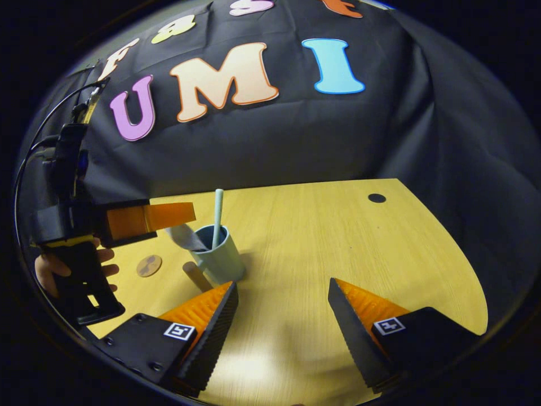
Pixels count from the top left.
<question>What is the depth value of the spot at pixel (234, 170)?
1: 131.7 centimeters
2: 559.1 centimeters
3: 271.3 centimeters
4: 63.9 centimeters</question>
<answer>4: 63.9 centimeters</answer>
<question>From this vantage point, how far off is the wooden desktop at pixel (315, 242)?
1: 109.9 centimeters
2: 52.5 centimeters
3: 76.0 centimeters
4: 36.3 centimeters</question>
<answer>4: 36.3 centimeters</answer>
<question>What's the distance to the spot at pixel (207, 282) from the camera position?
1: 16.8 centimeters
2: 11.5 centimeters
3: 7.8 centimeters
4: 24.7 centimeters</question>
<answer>4: 24.7 centimeters</answer>
